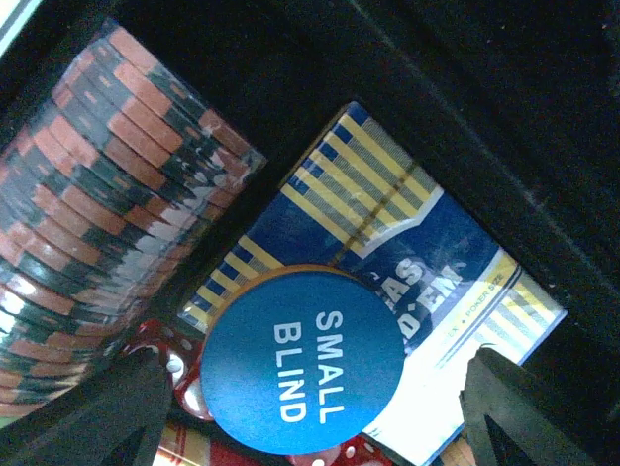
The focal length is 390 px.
Along the viewing direction, how far away is the blue SMALL BLIND disc at <301, 361>? I need it in millimeters.
=> That's 91 mm.
What's the z-distance of the blue-and-yellow striped card box at <388, 212> from the camera? I need it in millimeters.
=> Somewhere near 94 mm.
What's the distance to pixel <128, 306> from the camera position? I need it in millimeters.
=> 76 mm or so.
Compared with pixel <534, 319>, is pixel <346, 29> farther from the camera?
=> No
In the actual world, the blue-and-yellow striped card box at <388, 212> is how far from pixel <128, 306>? I need it in millimeters.
=> That's roughly 61 mm.
Along the viewing direction, how far away is pixel <179, 22>? I need it in millimeters.
=> I'd estimate 94 mm.
